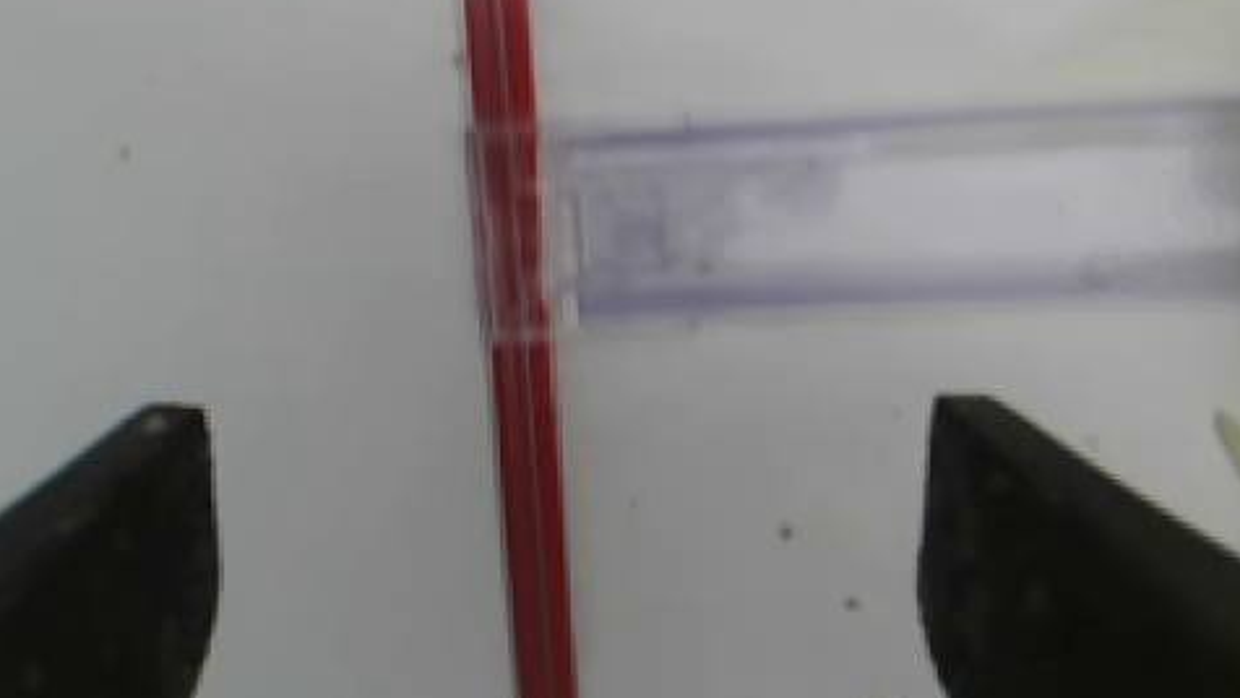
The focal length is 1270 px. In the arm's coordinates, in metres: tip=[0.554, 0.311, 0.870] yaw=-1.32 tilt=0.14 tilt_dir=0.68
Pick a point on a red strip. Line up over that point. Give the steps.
Red strip: pixel (532, 381)
Going straight down, the gripper lands at: (595, 222)
Offset right in the picture ≈ -0.012 m
Offset up in the picture ≈ -0.030 m
Picture right, in the arm's axes = (cos(yaw), sin(yaw)) = (cos(-1.32), sin(-1.32)) = (0.248, -0.969)
Picture up, in the arm's axes = (-sin(yaw), cos(yaw)) = (0.969, 0.248)
Move = offset right × picture right + offset up × picture up = -0.012 × (0.248, -0.969) + (-0.030) × (0.969, 0.248) = (-0.032, 0.004) m
New position = tip + move = (0.554, 0.311) + (-0.032, 0.004) = (0.522, 0.315) m
Length of the move = √((-0.032)² + 0.004²) = 0.032 m
Lined up before the move (within 0.02 m)? 0.032 ≥ 0.02, so no
